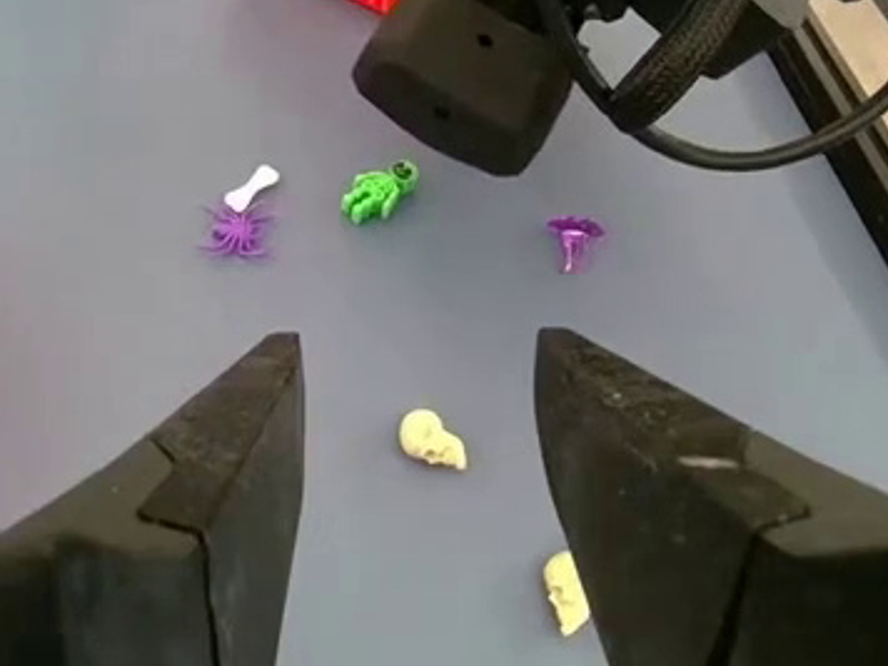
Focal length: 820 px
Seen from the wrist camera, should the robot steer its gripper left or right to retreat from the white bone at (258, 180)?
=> right
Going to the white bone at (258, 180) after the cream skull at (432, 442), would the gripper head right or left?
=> left
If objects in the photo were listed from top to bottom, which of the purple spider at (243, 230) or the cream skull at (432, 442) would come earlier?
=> the purple spider
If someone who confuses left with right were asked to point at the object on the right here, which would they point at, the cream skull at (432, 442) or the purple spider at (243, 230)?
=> the purple spider
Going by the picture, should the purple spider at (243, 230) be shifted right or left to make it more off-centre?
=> left
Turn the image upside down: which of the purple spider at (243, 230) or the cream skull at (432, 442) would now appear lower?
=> the purple spider
